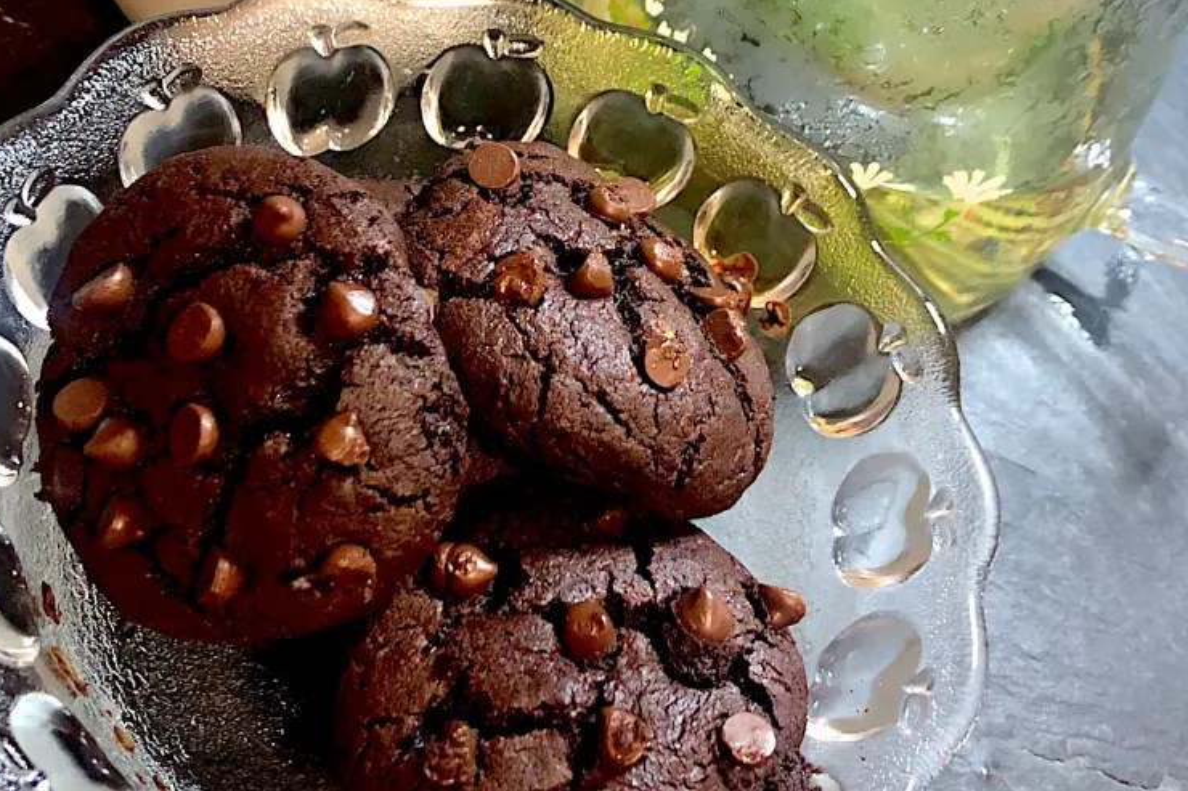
Which of the cookie stack and the point at (1084, 668) is the camera farther from?
=> point at (1084, 668)
Give me the depth of the chocolate cookie at (244, 398). Measure in inches. Leave out the unit.
=> 12.4
depth of the point at (1087, 477)
Measure in inches. Leave out the unit.
=> 16.8
How far is the point at (822, 28) from me, looking through this camera (inches)? Leave out the unit.
=> 14.4
Give the 3D distance separating the cookie stack at (450, 502) and the chocolate cookie at (244, 398). Measure in inches. Leave out the unit.
=> 1.3
